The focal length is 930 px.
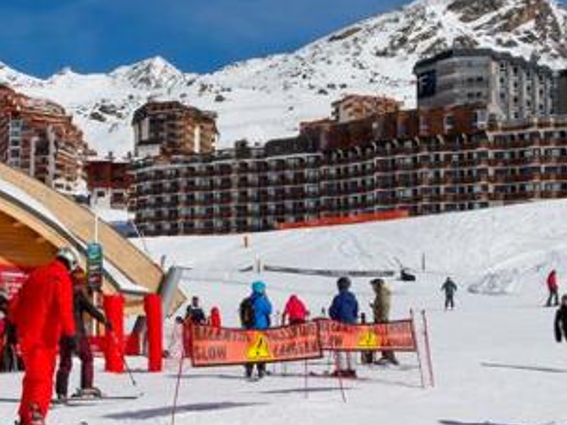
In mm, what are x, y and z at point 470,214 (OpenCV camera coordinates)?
(14240, 188, 73769)

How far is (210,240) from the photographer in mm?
79465

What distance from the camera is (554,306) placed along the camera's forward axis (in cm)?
3739

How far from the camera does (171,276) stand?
27.0m

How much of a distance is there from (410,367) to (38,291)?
30.6ft

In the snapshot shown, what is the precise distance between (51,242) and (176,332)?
4.11 meters

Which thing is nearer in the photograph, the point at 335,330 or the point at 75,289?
the point at 75,289

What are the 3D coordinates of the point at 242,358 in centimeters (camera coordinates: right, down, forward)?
(-55, 195, 1244)

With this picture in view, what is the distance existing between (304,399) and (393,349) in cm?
288

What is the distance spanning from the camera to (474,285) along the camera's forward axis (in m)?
50.6

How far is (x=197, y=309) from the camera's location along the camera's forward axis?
26.7 meters

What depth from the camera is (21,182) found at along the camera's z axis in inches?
1010

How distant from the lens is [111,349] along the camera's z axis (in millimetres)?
17749

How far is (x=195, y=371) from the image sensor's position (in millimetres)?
17250

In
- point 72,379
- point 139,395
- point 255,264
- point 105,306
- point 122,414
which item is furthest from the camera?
point 255,264

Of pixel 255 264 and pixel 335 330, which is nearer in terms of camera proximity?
pixel 335 330

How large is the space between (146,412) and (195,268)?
181 ft

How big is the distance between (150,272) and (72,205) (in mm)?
3110

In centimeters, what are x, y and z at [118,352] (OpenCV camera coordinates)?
(-318, 272, 1776)

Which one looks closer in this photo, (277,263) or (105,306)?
(105,306)

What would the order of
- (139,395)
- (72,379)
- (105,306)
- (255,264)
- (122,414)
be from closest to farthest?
(122,414)
(139,395)
(72,379)
(105,306)
(255,264)

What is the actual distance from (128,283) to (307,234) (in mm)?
50526

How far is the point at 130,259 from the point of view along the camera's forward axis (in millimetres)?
27162
